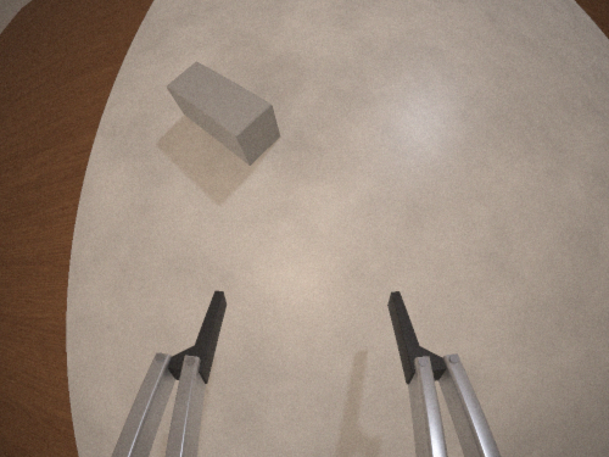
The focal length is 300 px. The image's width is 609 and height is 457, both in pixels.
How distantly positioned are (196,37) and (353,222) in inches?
11.37

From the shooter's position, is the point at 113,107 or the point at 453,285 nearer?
the point at 453,285

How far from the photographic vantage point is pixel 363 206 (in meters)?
0.211

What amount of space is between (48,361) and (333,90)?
129.5 centimetres

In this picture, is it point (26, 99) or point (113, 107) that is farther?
point (26, 99)

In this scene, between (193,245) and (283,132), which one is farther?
(283,132)

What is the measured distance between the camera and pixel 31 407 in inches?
28.50

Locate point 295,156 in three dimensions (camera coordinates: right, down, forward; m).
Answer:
(-0.007, -0.055, 0.229)

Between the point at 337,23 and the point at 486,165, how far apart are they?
0.216m

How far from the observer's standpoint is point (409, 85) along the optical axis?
0.244m

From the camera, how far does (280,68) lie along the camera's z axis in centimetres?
26.2

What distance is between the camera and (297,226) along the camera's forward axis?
0.692 feet

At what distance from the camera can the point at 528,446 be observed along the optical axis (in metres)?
0.141

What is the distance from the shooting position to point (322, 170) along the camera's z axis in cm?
22.3

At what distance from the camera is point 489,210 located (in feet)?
0.662

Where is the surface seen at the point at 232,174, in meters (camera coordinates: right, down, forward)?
(-0.056, -0.041, 0.229)

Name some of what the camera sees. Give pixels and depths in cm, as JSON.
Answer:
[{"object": "block", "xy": [225, 111], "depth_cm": 19.9}]

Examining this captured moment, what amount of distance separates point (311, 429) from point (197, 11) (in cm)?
47.0
